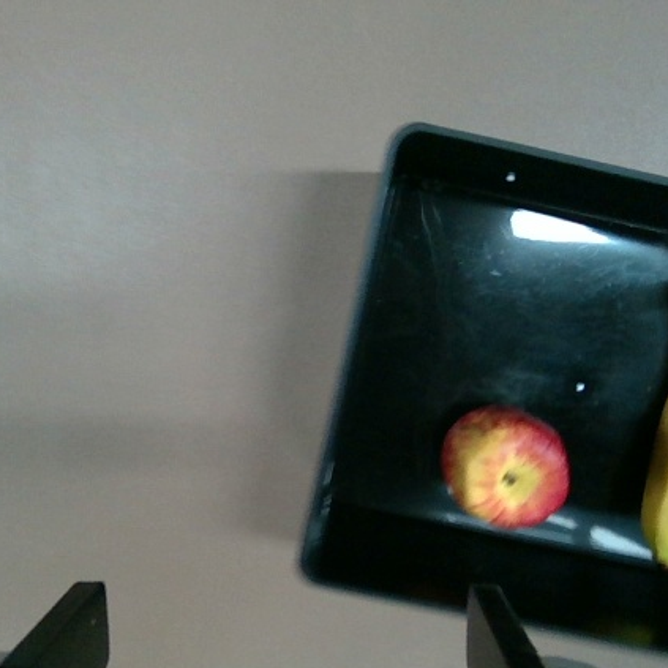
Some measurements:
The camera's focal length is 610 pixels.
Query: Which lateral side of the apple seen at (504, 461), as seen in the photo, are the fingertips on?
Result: left
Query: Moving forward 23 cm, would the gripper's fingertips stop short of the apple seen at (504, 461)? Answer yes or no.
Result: no
